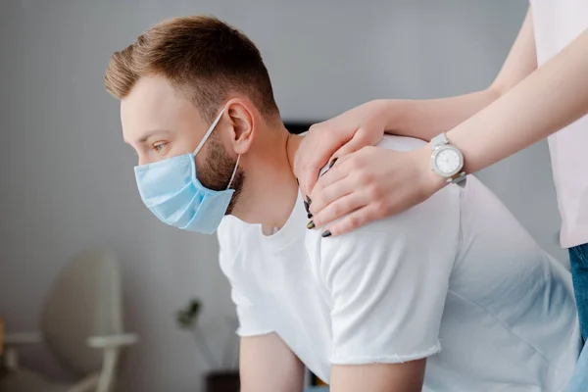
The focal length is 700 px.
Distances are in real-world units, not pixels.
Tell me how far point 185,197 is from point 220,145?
11 cm

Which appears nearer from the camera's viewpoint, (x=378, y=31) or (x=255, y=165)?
(x=255, y=165)

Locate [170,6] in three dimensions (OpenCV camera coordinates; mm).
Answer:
(-761, -1163, 4305)

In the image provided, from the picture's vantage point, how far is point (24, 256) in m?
4.09

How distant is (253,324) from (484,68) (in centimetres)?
392

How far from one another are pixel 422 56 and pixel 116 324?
2.72 m

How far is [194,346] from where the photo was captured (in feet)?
14.1

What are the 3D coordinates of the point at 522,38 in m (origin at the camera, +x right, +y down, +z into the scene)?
(0.43, -0.29, 1.31)

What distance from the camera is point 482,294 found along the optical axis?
44.4 inches

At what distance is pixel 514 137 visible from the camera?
0.87 m

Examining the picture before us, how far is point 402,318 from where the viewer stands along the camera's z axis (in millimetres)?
997

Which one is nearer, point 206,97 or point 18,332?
point 206,97

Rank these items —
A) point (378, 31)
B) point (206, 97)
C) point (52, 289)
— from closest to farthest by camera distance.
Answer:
point (206, 97) → point (52, 289) → point (378, 31)

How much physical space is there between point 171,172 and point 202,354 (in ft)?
10.6

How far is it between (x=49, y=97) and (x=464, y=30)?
281 cm

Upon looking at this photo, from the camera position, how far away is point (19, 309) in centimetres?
405

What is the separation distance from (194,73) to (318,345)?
54 centimetres

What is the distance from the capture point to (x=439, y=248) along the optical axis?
1036 millimetres

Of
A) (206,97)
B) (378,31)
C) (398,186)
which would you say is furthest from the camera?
(378,31)

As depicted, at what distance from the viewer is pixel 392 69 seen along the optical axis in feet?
15.5

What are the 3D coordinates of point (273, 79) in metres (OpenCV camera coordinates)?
(-0.13, -0.74, 4.50)

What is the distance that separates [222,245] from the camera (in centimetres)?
142

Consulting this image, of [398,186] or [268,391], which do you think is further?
[268,391]
